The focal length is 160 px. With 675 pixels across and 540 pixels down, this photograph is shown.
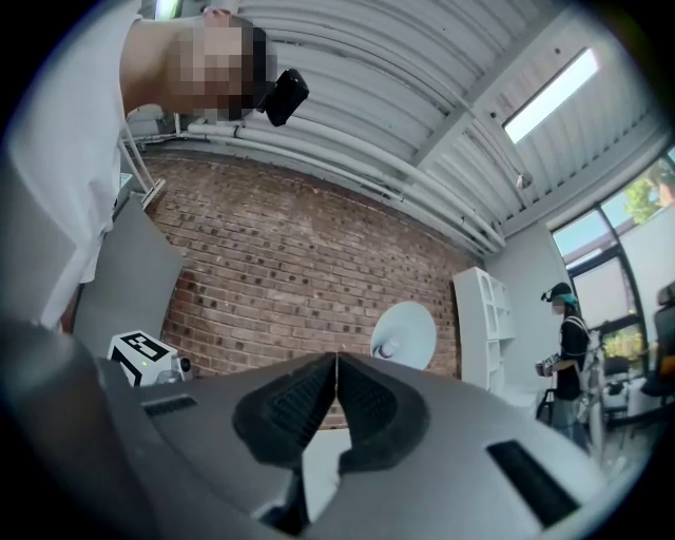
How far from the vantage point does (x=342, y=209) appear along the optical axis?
4.093 ft

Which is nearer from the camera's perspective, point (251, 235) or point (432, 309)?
point (251, 235)

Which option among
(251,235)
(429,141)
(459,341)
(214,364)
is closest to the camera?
(214,364)

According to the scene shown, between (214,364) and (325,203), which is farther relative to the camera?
(325,203)

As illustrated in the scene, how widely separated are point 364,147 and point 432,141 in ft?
2.20

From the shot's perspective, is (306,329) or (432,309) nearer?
(306,329)

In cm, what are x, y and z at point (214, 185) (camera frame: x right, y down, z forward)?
(-91.3, -64.8, 91.5)

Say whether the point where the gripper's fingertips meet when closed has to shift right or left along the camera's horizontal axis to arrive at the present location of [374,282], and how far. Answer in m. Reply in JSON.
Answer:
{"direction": "right", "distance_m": 0.267}

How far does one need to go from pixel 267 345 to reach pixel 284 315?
176 mm

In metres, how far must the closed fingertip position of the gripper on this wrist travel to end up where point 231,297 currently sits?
0.85

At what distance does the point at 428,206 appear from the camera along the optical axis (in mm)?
1391

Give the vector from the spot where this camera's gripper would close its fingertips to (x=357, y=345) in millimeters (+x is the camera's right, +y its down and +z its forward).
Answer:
(120, 383, 793)

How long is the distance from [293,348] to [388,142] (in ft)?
6.05

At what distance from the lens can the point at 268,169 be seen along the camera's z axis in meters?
1.14

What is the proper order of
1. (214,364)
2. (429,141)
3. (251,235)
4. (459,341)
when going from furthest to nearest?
(459,341) > (429,141) > (251,235) > (214,364)

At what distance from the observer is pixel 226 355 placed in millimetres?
636

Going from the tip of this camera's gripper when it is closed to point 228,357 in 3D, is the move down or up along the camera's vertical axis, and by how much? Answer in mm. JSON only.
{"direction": "down", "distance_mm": 363}

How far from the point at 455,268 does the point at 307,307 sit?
1.71m

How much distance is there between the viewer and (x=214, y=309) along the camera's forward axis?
68.9 centimetres

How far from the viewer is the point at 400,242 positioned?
1368mm

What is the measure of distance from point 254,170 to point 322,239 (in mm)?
844

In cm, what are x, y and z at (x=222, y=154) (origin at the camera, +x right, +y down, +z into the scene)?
(-103.4, -105.4, 103.5)

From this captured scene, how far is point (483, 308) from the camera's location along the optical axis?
1039mm

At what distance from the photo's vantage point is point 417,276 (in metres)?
1.29

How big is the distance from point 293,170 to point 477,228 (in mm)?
2300

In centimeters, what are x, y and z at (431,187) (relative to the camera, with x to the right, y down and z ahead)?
(84.2, -76.9, 121.0)

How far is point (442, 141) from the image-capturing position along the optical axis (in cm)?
95.1
